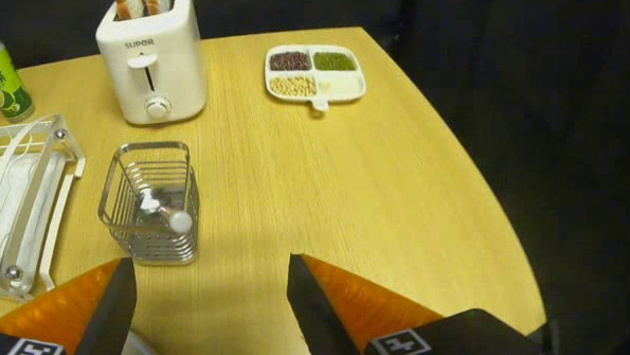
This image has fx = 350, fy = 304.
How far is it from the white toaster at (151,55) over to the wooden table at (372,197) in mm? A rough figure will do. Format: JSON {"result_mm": 301}
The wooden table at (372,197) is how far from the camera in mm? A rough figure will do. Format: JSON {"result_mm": 369}
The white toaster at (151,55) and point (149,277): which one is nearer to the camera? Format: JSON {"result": "point (149,277)"}
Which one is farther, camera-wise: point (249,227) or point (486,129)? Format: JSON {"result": "point (486,129)"}
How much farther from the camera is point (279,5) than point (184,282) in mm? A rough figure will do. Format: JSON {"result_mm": 395}
